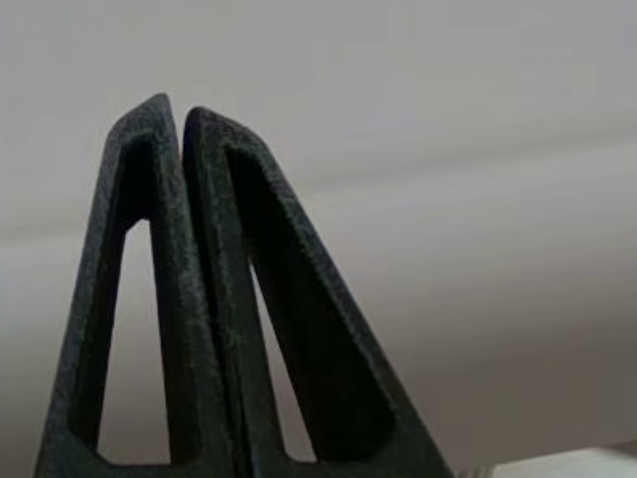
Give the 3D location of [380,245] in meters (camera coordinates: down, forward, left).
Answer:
(0.001, 0.211, -0.011)

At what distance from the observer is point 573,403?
0.787 feet

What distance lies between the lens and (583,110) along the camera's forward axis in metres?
0.25

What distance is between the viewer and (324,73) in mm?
255

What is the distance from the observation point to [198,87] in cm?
24.8

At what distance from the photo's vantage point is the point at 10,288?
0.636ft

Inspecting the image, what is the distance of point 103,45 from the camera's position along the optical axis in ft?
0.84

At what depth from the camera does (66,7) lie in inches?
10.50

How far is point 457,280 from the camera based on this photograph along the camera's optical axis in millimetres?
214

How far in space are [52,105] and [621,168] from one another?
0.13 meters

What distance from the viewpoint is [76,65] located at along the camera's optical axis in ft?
0.83

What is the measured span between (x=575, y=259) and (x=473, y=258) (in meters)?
0.02

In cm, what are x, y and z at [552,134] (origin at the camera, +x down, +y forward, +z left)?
(-2.4, 24.4, -5.1)

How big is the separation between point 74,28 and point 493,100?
0.11 m

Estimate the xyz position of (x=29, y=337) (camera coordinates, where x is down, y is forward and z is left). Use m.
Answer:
(0.019, 0.192, 0.055)
